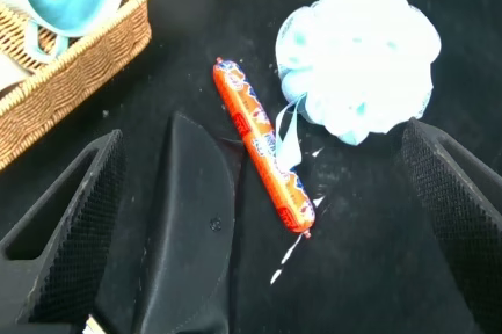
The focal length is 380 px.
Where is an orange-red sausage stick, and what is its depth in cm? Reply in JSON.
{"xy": [262, 158], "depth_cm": 31.2}
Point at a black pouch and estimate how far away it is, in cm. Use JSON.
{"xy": [189, 232], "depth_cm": 26.8}
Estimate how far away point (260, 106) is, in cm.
32.9
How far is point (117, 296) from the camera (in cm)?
27.9
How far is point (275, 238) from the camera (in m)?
0.313
